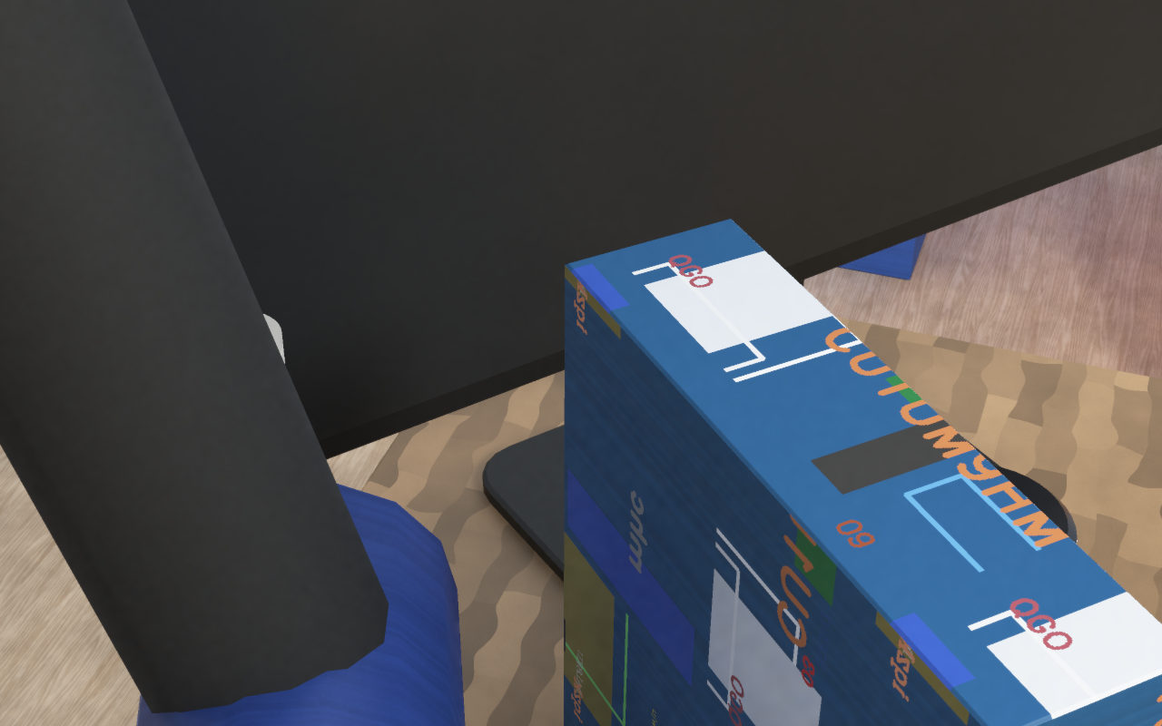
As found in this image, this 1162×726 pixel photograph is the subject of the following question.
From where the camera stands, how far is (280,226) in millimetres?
707

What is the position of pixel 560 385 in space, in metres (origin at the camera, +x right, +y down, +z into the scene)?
(-0.011, 0.012, 1.019)

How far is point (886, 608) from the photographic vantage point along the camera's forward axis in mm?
437

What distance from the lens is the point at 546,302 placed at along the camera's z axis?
801mm

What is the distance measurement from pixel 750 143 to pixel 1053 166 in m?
0.199

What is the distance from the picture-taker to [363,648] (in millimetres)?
528

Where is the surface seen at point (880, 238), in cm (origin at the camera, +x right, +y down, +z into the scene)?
(13.7, -5.7, 89.9)

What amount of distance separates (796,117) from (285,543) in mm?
400

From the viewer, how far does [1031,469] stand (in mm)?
967

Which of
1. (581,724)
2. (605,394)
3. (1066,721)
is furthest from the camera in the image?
(581,724)

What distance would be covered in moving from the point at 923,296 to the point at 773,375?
1846 millimetres

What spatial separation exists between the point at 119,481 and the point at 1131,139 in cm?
64.6

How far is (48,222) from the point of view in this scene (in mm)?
422

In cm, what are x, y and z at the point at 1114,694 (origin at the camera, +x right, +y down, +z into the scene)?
(11.3, 7.1, 41.8)

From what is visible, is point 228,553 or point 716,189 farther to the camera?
point 716,189

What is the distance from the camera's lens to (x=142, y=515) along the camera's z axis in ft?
1.542

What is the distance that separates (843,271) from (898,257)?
7.0 centimetres

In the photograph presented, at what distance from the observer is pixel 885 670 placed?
0.442 metres

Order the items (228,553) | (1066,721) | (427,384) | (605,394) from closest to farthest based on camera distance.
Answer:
(1066,721), (228,553), (605,394), (427,384)

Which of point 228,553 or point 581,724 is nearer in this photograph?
point 228,553

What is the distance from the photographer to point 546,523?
91.7cm

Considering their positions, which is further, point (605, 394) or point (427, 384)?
point (427, 384)

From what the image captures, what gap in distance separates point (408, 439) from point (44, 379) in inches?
21.24
